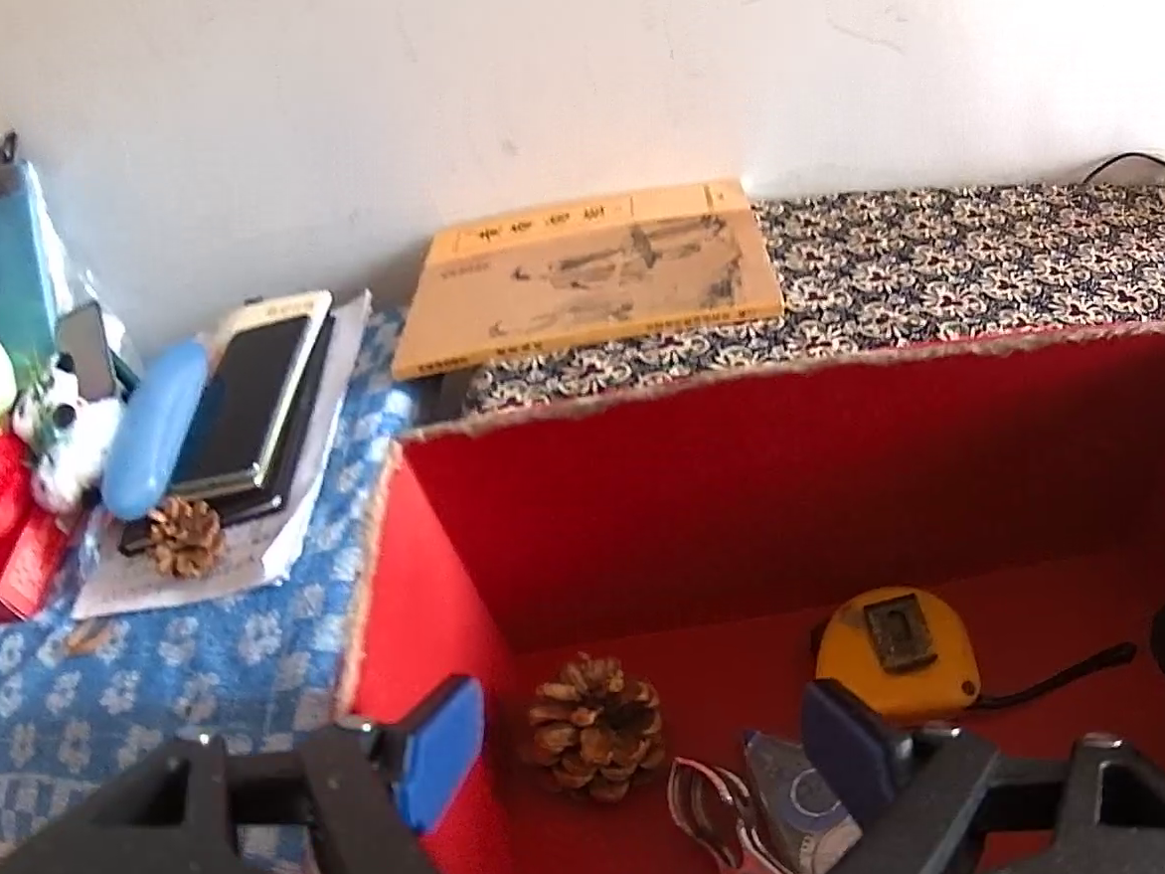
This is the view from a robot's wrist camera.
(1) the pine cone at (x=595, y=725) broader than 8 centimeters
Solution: Nope.
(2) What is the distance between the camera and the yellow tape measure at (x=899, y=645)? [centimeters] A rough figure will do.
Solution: Somewhere near 25 centimeters.
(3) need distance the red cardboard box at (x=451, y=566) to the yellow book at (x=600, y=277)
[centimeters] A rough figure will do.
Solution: Estimated: 29 centimeters.
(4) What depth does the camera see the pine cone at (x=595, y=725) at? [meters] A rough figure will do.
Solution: 0.24 meters from the camera.
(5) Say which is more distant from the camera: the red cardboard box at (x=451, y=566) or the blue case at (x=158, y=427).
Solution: The blue case, by depth.
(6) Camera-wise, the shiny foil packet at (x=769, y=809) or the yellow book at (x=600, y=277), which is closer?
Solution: The shiny foil packet, it seems.
